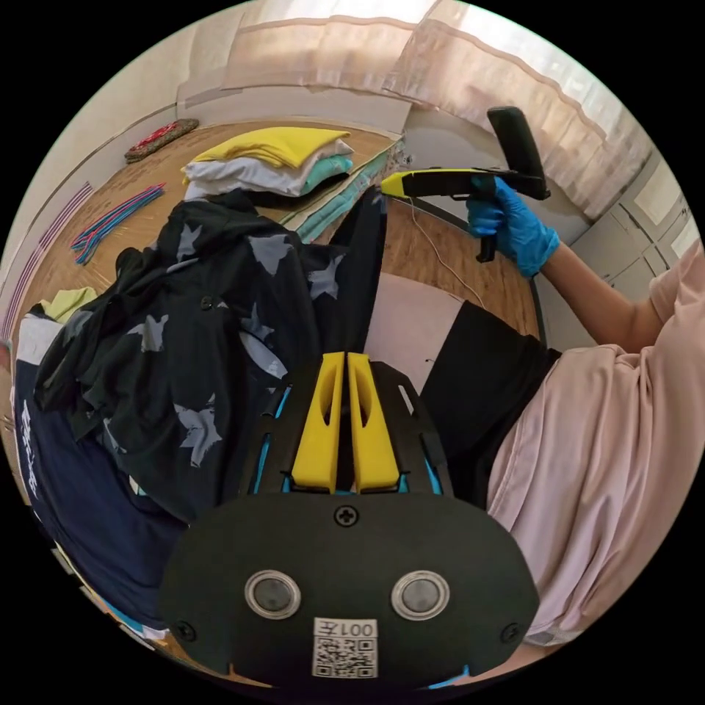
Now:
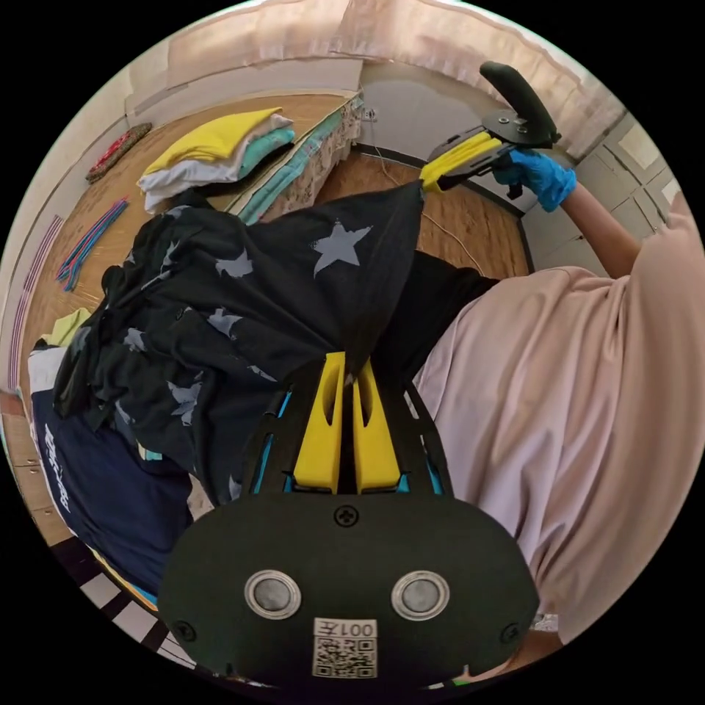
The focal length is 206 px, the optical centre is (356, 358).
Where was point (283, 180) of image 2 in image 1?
[335, 209]
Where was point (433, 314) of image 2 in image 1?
[517, 383]
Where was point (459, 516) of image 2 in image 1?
on the gripper
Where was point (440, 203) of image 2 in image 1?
[462, 257]
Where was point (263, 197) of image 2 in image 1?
[316, 222]
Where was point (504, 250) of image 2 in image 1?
[517, 308]
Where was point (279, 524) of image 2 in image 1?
on the gripper
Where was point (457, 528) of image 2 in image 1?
on the gripper
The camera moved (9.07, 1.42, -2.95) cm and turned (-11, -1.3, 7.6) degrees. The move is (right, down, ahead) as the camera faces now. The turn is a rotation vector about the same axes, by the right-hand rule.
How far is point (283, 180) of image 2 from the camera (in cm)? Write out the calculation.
Same point in image 1: (335, 209)
Lens distortion: too large to triangulate
Estimated depth ≈ 39.0 cm
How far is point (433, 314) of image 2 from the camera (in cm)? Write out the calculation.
Same point in image 1: (517, 383)
Lens distortion: too large to triangulate
Estimated depth ≈ 19.9 cm
